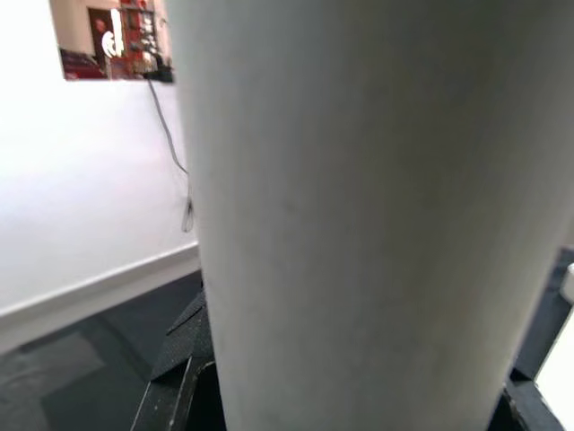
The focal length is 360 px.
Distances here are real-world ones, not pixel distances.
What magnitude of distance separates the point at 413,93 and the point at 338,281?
25mm

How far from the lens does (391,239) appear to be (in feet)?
0.150

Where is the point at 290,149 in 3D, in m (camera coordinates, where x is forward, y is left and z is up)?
(0.046, -0.001, 0.008)

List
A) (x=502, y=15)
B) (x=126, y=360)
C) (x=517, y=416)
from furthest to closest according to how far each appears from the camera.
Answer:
(x=126, y=360)
(x=517, y=416)
(x=502, y=15)

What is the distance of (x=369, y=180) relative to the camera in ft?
0.144

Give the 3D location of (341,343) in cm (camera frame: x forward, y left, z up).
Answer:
(5.1, -0.8, -1.9)

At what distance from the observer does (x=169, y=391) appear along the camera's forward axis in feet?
0.206

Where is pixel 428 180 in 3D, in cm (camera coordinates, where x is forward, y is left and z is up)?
(4.3, -1.7, 0.4)

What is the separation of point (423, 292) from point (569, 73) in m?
0.032

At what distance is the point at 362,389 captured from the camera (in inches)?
2.09

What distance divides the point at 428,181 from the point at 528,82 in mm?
16

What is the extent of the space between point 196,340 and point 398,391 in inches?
1.48

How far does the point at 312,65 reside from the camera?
0.042m

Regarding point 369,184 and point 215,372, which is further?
point 215,372

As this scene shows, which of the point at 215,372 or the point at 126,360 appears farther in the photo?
the point at 126,360

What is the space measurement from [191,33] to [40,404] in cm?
33.1

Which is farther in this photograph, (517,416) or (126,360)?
(126,360)

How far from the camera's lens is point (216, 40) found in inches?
1.81

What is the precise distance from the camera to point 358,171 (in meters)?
0.044

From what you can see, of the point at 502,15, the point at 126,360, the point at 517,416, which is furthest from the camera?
the point at 126,360

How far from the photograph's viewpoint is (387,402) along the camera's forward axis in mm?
54

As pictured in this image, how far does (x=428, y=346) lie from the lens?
5.0cm
